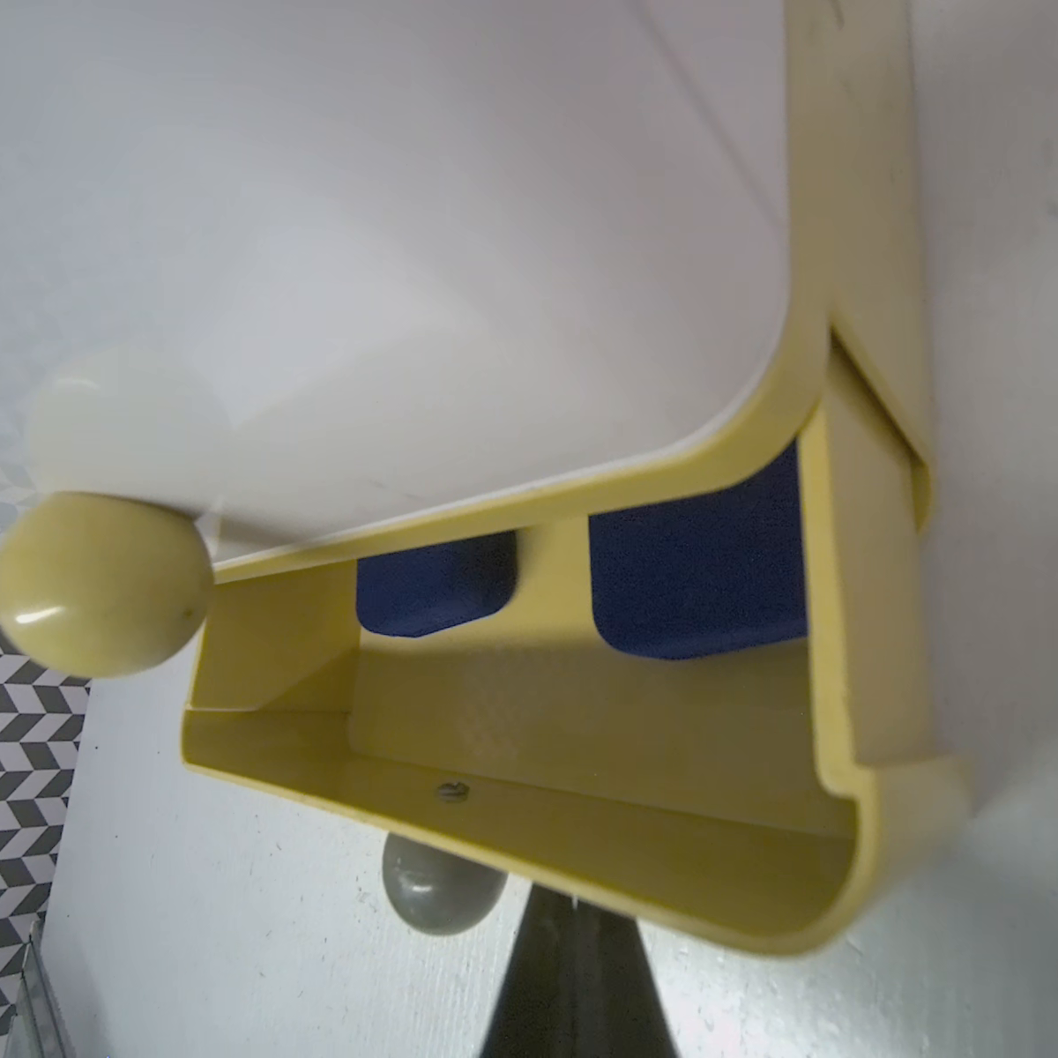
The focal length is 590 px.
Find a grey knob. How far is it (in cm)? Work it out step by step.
Pixel: (457, 890)
Edge pixels: (382, 873), (489, 911)
Size in the image = √((489 - 382)² + (911 - 873)²) = 114 px
True size ≈ 2.6 cm
Distance = focal length · true size / size in the image = 590 · 2.6 / 114 = 13.5 cm
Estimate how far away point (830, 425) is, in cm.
6.1
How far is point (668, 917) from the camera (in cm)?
7.8
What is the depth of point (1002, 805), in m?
0.097
